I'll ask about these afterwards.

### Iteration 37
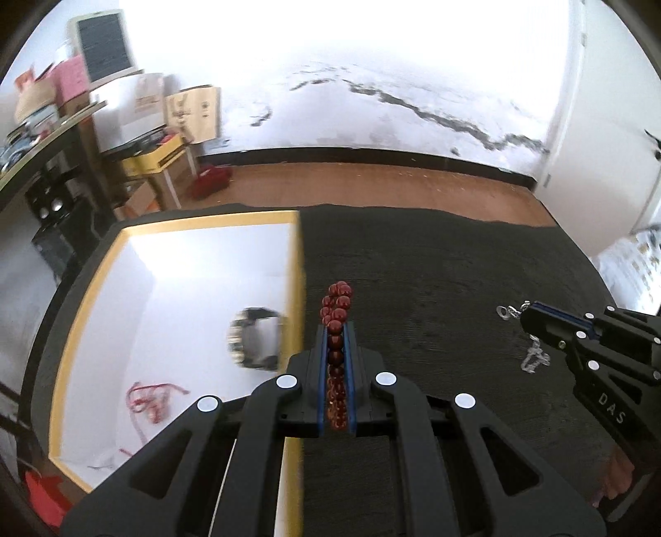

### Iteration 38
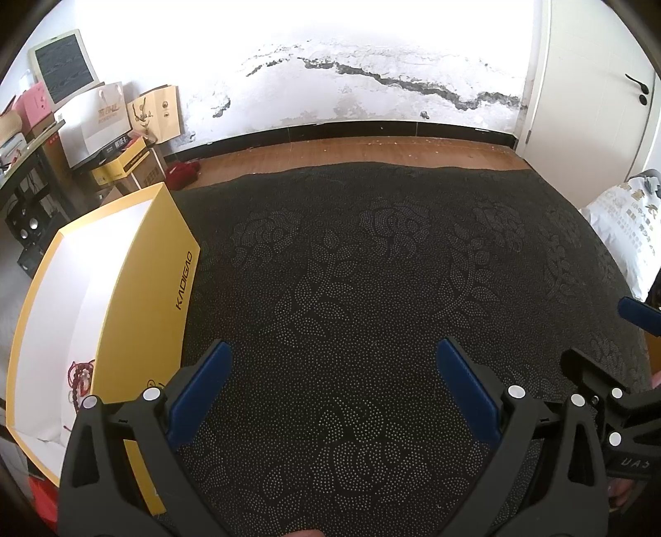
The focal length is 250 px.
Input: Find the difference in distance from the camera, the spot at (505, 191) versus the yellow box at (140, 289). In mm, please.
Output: 180 millimeters farther.
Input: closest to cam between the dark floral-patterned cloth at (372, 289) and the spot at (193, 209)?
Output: The dark floral-patterned cloth at (372, 289) is closer to the camera.
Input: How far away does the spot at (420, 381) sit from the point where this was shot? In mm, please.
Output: Looks like 189 millimeters.
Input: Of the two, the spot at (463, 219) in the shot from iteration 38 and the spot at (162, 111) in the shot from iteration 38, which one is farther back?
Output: The spot at (162, 111) in the shot from iteration 38.
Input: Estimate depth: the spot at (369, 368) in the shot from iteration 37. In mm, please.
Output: That's 89 millimeters.
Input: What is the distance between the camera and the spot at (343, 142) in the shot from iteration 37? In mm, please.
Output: Somewhere near 1412 millimeters.
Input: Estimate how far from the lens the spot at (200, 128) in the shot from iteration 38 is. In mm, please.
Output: I'd say 1260 millimeters.
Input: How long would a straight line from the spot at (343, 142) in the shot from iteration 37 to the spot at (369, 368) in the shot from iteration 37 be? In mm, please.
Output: roughly 1544 millimeters
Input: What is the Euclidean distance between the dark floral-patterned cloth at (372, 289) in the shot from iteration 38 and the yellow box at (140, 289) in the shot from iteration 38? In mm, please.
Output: 213 millimeters
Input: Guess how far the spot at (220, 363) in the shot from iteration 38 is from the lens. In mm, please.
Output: About 98 millimeters.
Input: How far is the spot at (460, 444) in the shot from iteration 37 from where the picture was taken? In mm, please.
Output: The spot at (460, 444) in the shot from iteration 37 sits about 52 millimeters away.
